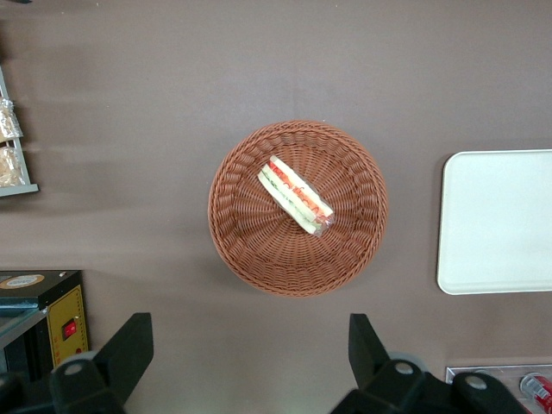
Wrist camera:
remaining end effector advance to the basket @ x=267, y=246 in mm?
426 mm.
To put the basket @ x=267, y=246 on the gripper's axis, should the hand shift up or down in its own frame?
Down.
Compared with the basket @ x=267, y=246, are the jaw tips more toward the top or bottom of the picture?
Bottom.
